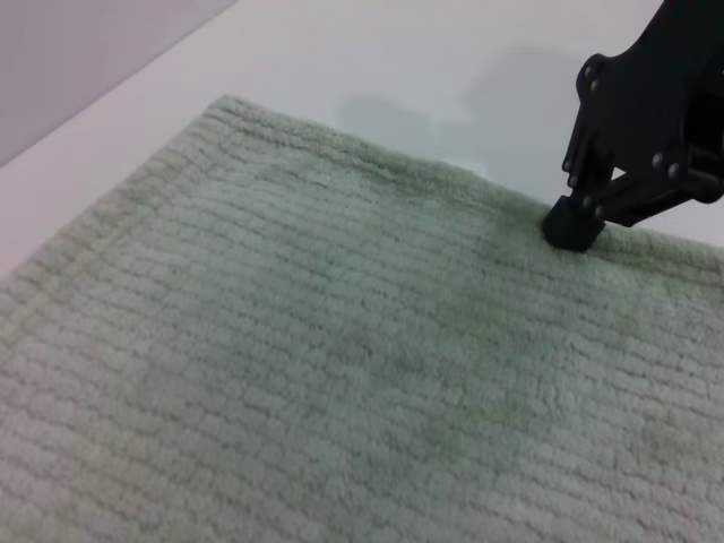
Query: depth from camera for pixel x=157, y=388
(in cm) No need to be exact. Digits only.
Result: 26
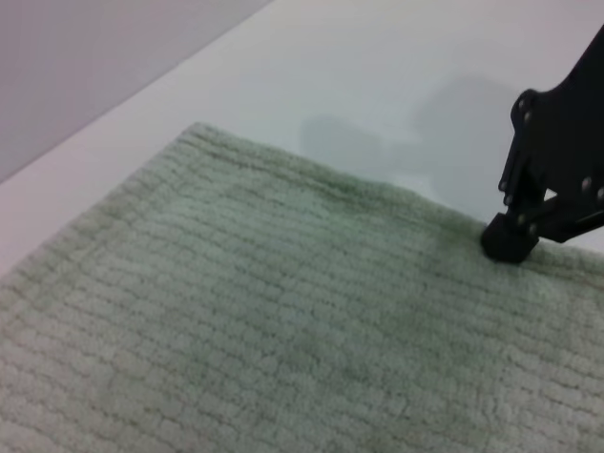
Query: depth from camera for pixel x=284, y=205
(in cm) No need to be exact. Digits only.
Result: 32
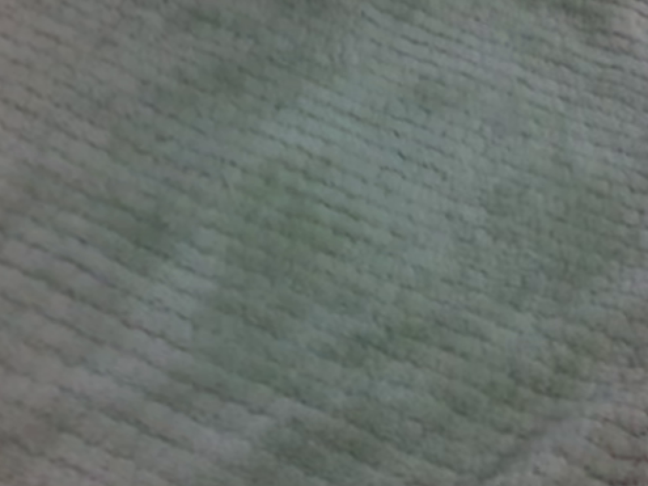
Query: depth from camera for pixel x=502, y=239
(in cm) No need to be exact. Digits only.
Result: 29
